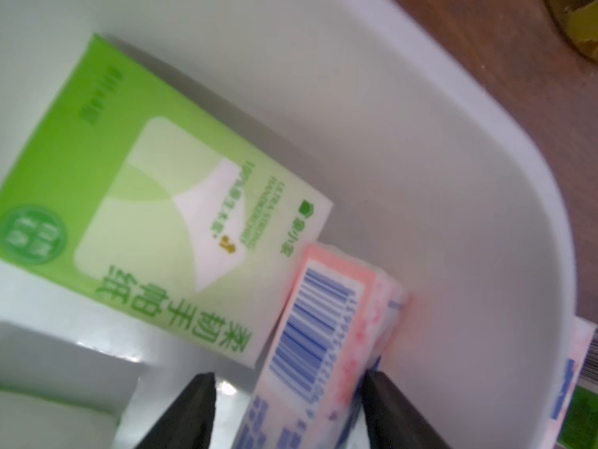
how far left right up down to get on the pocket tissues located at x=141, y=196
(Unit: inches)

That's 1.6 inches left and 2.6 inches up.

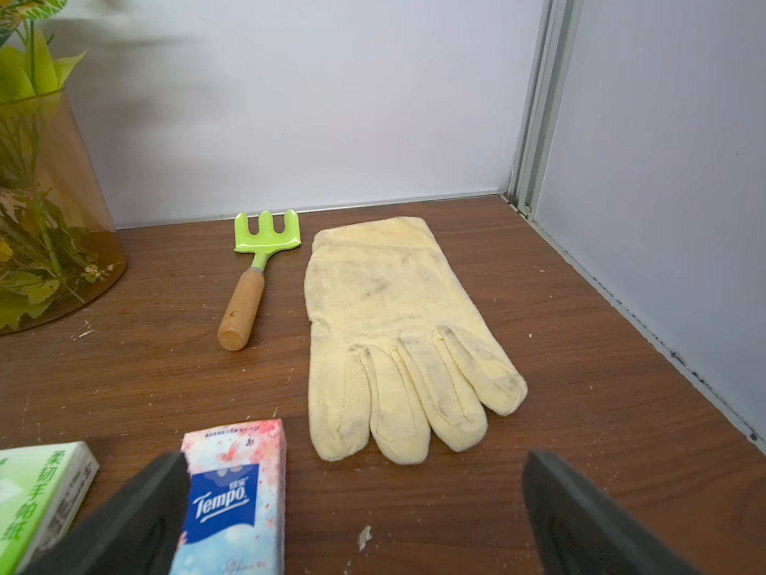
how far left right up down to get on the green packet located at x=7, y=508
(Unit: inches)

That's 6.6 inches left and 3.6 inches down.

